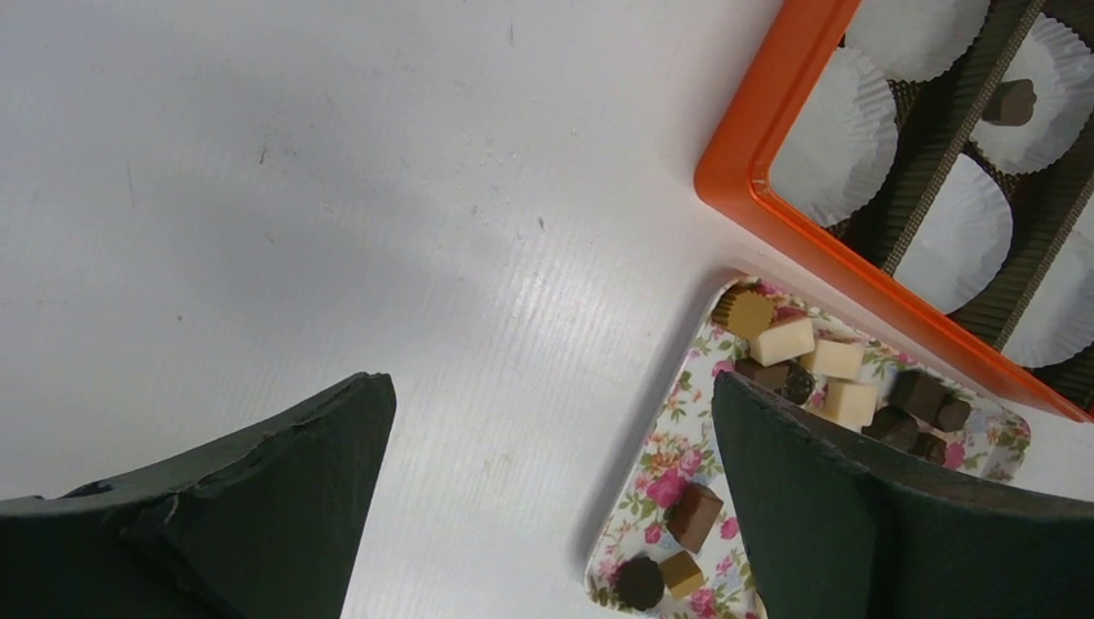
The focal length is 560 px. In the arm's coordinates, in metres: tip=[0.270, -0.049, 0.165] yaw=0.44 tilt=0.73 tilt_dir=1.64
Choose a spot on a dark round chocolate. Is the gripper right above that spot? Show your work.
Dark round chocolate: pixel (640, 580)
Going straight down, the gripper lands at: (463, 293)
Offset right in the picture ≈ 0.097 m
Offset up in the picture ≈ -0.177 m
Picture right, in the arm's axes = (cos(yaw), sin(yaw)) = (cos(0.44), sin(0.44)) = (0.905, 0.426)
Picture up, in the arm's axes = (-sin(yaw), cos(yaw)) = (-0.426, 0.905)
Move = offset right · picture right + offset up · picture up = 0.097 · (0.905, 0.426) + (-0.177) · (-0.426, 0.905) = (0.163, -0.119) m
Goal = tip + move = (0.270, -0.049) + (0.163, -0.119) = (0.433, -0.168) m
Length of the move = √(0.163² + (-0.119)²) = 0.202 m
Lined up (within 0.02 m)? 0.202 ≥ 0.02, so no
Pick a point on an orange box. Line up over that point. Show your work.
Orange box: pixel (841, 267)
Going straight down, the gripper lands at: (463, 293)
Offset right in the picture ≈ 0.194 m
Offset up in the picture ≈ 0.013 m
Picture right, in the arm's axes = (cos(yaw), sin(yaw)) = (cos(0.44), sin(0.44)) = (0.905, 0.426)
Picture up, in the arm's axes = (-sin(yaw), cos(yaw)) = (-0.426, 0.905)
Move = offset right · picture right + offset up · picture up = 0.194 · (0.905, 0.426) + 0.013 · (-0.426, 0.905) = (0.170, 0.094) m
Goal = tip + move = (0.270, -0.049) + (0.170, 0.094) = (0.440, 0.045) m
Length of the move = √(0.170² + 0.094²) = 0.194 m
Lined up to begin with (within 0.02 m)? 0.194 ≥ 0.02, so no
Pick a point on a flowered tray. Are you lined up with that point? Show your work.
Flowered tray: pixel (986, 448)
Going straight down, the gripper lands at: (463, 293)
Offset right in the picture ≈ 0.381 m
Offset up in the picture ≈ -0.133 m
Picture right, in the arm's axes = (cos(yaw), sin(yaw)) = (cos(0.44), sin(0.44)) = (0.905, 0.426)
Picture up, in the arm's axes = (-sin(yaw), cos(yaw)) = (-0.426, 0.905)
Move = offset right · picture right + offset up · picture up = 0.381 · (0.905, 0.426) + (-0.133) · (-0.426, 0.905) = (0.401, 0.042) m
Goal = tip + move = (0.270, -0.049) + (0.401, 0.042) = (0.671, -0.007) m
Length of the move = √(0.401² + 0.042²) = 0.403 m
Lined up (within 0.02 m)? 0.403 ≥ 0.02, so no
